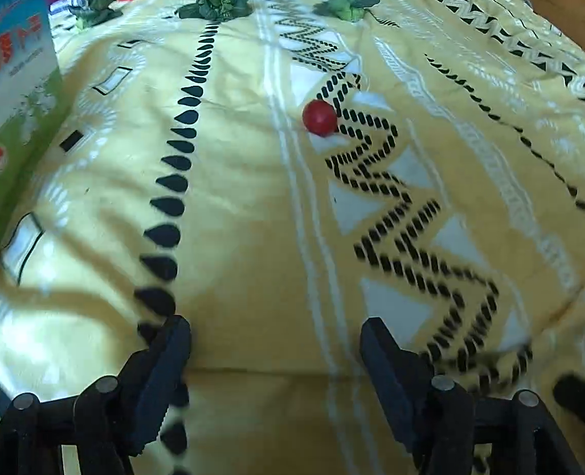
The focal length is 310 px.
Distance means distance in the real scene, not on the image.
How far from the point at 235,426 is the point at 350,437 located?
4.3 cm

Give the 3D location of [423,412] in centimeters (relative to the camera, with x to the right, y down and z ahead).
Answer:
(3.2, 4.2, 6.2)

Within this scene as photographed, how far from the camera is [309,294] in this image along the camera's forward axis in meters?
0.131

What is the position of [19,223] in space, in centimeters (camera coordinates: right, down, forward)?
(-15.6, -0.9, 13.0)

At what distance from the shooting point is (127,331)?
0.348 ft

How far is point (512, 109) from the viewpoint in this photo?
0.984 ft

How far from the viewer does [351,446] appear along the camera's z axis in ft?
0.317

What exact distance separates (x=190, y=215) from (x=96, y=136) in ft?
0.352

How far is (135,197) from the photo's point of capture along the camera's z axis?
14.9 cm

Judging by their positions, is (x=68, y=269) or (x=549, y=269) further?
(x=549, y=269)

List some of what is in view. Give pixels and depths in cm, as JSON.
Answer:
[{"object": "red fruit", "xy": [319, 118], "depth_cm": 22.2}, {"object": "bedspread", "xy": [239, 218], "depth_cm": 15.7}]

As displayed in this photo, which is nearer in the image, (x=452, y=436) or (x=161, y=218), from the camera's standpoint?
(x=452, y=436)

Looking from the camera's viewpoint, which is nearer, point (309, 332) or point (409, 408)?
point (409, 408)

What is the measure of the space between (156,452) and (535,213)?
27.0 centimetres

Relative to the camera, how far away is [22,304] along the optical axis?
0.105 metres

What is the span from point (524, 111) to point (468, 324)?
35.2 cm

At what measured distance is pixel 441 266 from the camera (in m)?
0.149

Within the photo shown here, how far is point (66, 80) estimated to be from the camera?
0.821 feet
